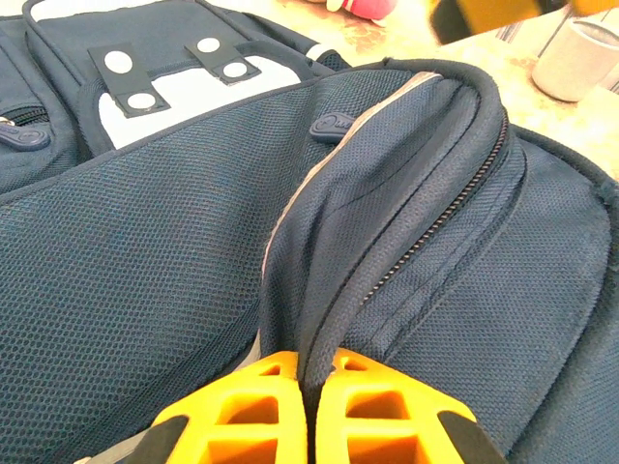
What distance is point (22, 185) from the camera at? 0.156 m.
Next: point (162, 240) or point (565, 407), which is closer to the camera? Point (565, 407).
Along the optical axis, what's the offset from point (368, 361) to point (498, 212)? 0.027 m.
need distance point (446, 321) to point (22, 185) 0.171 m.
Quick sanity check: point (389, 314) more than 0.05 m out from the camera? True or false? True.
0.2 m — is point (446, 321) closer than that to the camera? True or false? True.
